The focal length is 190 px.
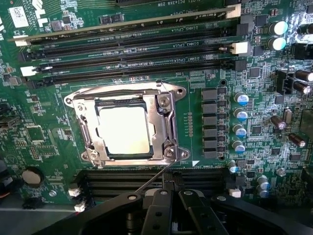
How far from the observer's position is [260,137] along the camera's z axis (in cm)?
15.7

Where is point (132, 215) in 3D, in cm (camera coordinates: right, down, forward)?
(-1.2, 4.8, 9.6)

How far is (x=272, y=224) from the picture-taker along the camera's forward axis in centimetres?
7.7

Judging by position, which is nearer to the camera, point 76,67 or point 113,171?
point 76,67

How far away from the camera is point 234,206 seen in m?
0.091

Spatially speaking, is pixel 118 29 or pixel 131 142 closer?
pixel 118 29

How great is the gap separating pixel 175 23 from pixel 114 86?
0.065 metres

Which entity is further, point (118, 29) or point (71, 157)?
point (71, 157)

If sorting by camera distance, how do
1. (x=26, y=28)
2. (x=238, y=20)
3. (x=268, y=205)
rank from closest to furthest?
1. (x=238, y=20)
2. (x=26, y=28)
3. (x=268, y=205)

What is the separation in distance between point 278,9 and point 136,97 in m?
0.112

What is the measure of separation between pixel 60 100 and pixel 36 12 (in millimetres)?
67

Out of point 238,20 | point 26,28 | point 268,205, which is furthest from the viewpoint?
point 268,205

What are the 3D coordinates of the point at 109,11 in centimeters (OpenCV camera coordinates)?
(-3.3, -7.6, 13.4)

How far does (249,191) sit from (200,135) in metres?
0.076

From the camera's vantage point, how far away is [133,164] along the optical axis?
182 millimetres

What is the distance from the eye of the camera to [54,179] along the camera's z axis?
0.205 metres

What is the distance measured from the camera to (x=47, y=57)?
0.483 ft

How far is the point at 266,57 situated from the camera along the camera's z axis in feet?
0.435

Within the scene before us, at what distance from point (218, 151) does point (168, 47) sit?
0.096m

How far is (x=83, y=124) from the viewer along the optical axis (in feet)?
0.544

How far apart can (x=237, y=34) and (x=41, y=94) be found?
16.1cm

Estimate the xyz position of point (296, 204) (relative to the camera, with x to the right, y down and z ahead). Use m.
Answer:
(0.132, 0.080, 0.179)

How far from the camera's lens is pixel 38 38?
4.79 inches
